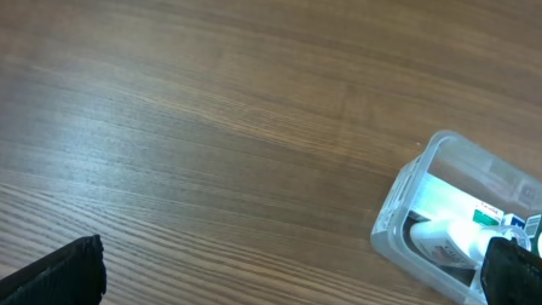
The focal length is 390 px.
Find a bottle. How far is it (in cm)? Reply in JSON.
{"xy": [449, 239], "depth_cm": 35.3}
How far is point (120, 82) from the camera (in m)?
0.451
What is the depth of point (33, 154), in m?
0.407
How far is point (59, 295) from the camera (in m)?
0.078
